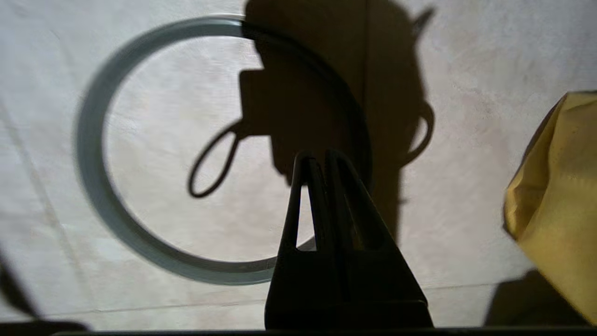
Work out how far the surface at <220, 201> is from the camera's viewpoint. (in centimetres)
30.0cm
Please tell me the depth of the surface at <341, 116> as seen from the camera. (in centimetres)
26.7cm
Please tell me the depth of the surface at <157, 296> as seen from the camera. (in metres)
0.350m
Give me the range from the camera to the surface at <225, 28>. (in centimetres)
23.3cm
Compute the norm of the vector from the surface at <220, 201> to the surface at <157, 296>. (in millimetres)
155mm
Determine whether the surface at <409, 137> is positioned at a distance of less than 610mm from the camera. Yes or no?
yes
